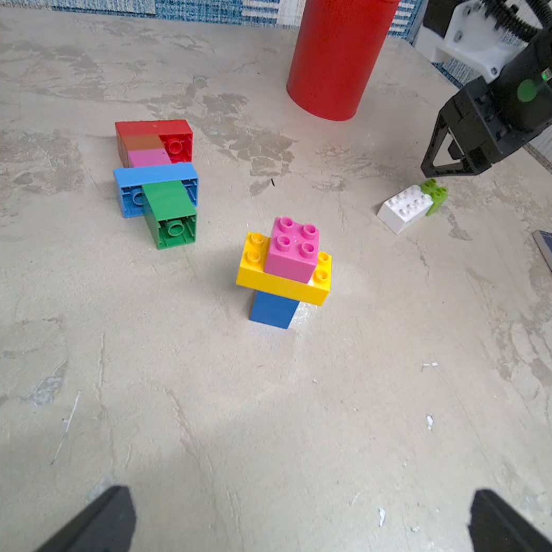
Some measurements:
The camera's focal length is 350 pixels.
Operator: Relative to the hand, does the lime brick at (433,193) fall on the left or right?
Robot: right
Operator: the white brick at (404,208) relative to the jaws, all three axes please
In centimeters, please.
Robot: 10.4 right / 0.4 up / 31.9 forward
Operator: Check whether the end effector's approach axis comes within 0.79 cm of the pink brick at (290,248). Write 1 for yes and 0 for no.
Robot: 0
Operator: In camera terms, does the TCP go up or down to point at the lime brick at (433,193)?
Robot: up
Operator: Please estimate the fingertips' distance from the upright blue brick at (273,312). In centimeters, please. Just the number.
Robot: 17.8
Operator: Along the tool's pointing axis, how far past the tip is the lime brick at (433,193)? In centimeters, please. Just the number.
Robot: 35.9
Operator: What is the depth gap between the gripper fingertips and the pink brick at (290,248), along the approach direction only? In centimeters, please. Just the number.
Robot: 15.3
